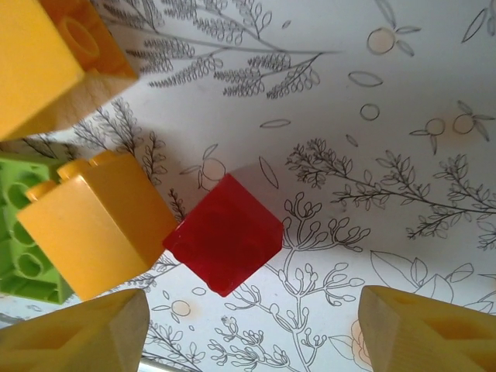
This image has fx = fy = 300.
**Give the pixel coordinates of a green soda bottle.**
No green soda bottle in view, so I can't say.

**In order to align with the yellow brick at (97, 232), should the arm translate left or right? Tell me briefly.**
Confirmed: left.

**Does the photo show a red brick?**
yes

